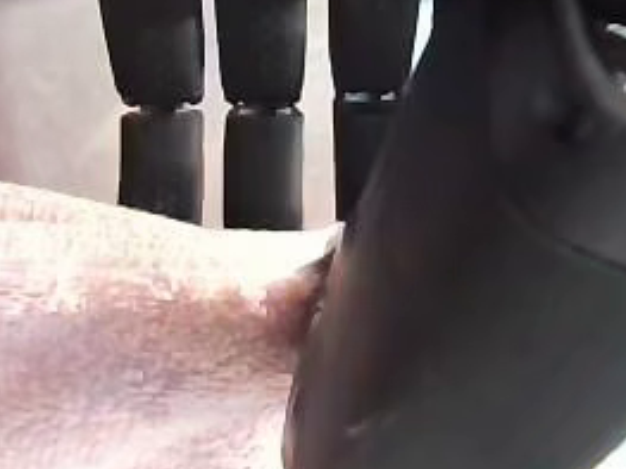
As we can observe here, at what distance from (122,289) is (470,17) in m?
0.073

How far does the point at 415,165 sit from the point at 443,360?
1.8cm

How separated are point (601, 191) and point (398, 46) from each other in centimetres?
9.1

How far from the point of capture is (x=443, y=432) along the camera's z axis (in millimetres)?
70

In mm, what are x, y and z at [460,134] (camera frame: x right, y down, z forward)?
(12, -8, 56)

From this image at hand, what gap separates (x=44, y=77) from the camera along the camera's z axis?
0.163 m

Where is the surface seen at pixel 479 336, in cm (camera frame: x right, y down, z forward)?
(1.4, 0.8, 6.1)

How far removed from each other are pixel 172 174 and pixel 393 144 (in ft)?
0.284

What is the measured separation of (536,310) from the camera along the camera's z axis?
5.7cm

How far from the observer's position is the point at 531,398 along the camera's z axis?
0.208ft

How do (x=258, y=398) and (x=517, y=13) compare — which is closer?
(x=517, y=13)

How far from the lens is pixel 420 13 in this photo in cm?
13.6

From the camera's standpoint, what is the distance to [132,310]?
11.0cm

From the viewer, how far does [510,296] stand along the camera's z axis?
0.187 feet

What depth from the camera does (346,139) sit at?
0.465 ft

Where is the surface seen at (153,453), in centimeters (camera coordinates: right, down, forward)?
(-2.5, 3.4, 11.8)

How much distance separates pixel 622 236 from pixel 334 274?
1.46 inches

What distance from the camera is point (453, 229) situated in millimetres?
58

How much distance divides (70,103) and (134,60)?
1.56 inches

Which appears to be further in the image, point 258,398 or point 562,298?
point 258,398
